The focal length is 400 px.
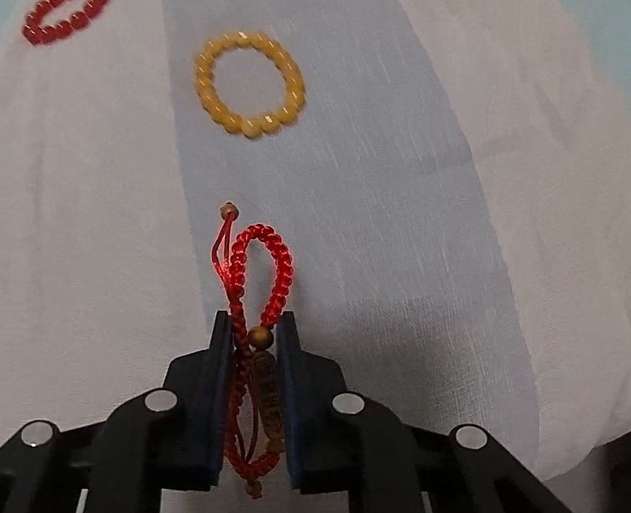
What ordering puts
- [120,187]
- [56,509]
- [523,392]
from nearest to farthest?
[56,509] → [523,392] → [120,187]

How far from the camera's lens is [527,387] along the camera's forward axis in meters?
0.164

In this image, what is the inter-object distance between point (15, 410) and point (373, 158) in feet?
0.735

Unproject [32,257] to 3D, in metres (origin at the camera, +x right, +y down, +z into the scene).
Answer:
(-0.147, 0.003, 0.172)

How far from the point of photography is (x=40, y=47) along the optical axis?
211mm

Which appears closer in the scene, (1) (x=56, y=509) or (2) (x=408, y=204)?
(1) (x=56, y=509)

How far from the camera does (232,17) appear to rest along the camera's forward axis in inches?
8.39

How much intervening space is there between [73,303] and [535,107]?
0.274 m

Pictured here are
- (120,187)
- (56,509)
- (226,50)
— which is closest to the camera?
(56,509)

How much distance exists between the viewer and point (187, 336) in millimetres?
167

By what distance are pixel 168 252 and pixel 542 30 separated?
0.927 ft

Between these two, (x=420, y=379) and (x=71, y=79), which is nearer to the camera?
(x=420, y=379)

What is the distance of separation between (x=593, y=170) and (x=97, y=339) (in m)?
0.282

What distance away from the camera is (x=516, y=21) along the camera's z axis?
21.9 centimetres

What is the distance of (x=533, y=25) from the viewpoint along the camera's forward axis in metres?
0.218

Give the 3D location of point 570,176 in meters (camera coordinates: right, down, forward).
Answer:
(0.146, -0.041, 0.190)

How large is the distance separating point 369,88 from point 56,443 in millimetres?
205

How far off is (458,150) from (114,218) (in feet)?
0.582

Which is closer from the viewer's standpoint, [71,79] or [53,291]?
[53,291]

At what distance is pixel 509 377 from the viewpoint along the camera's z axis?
0.165m

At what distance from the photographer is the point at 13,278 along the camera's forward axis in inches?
6.66

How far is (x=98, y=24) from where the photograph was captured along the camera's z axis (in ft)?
0.704

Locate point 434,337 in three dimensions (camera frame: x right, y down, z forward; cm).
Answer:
(5.3, 3.6, 17.0)
